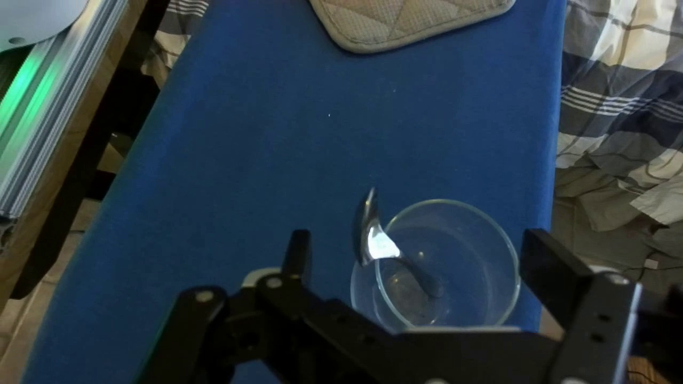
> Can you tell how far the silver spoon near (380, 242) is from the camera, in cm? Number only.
16.5
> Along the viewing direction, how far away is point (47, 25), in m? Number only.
0.372
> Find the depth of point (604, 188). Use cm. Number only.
113.3
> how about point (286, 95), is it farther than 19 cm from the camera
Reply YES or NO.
YES.
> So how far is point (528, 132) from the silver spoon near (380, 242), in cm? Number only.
24.3
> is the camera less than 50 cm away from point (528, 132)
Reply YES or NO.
YES.
